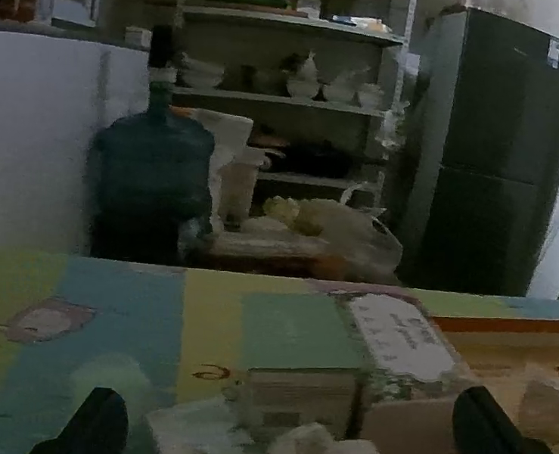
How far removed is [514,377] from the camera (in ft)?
1.17

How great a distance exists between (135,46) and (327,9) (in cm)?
119.5

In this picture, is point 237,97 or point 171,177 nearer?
point 171,177

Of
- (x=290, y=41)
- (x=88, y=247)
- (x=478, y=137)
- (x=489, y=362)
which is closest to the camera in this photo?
(x=489, y=362)

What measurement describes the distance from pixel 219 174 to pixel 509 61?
1347 millimetres

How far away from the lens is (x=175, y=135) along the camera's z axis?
98.3cm

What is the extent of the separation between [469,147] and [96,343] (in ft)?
6.19

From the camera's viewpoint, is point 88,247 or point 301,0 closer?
point 88,247

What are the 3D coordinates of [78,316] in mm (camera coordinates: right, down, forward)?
(-180, 77, 382)

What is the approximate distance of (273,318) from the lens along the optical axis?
29.3cm

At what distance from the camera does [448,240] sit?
203.2 cm

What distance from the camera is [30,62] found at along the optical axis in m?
0.56

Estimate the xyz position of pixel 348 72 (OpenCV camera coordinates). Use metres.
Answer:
(0.308, -0.708, 2.018)

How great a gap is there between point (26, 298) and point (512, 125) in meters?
2.03

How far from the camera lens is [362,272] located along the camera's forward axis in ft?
3.81

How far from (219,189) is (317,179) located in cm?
66.9

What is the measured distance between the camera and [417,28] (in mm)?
2198

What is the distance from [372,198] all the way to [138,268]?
1759 mm

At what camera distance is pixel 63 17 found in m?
0.88

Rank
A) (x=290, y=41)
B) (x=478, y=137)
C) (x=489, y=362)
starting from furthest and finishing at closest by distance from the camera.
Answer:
(x=290, y=41) → (x=478, y=137) → (x=489, y=362)

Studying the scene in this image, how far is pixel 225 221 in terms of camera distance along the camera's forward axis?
1.52 metres

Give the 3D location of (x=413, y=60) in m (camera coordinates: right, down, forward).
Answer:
(0.678, -0.866, 2.209)
